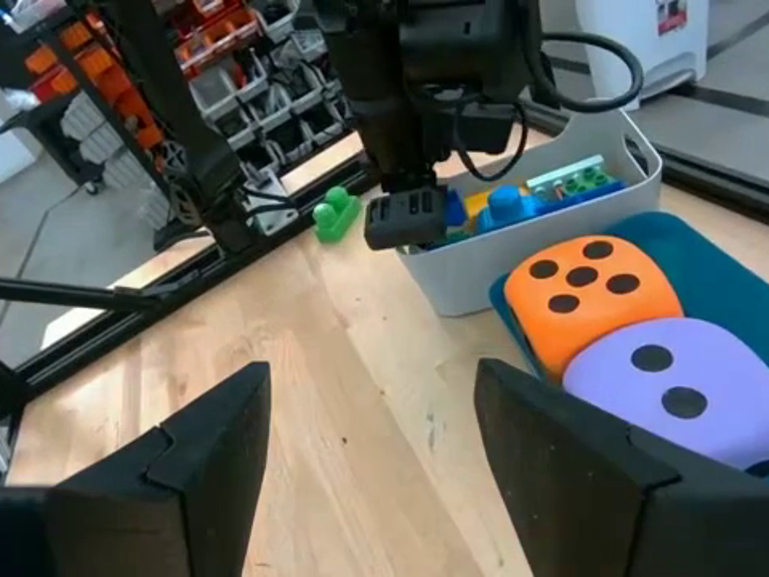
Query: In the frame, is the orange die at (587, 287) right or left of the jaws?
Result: right
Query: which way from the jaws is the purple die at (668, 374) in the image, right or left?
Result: right
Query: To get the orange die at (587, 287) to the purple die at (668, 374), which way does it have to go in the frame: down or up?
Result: down
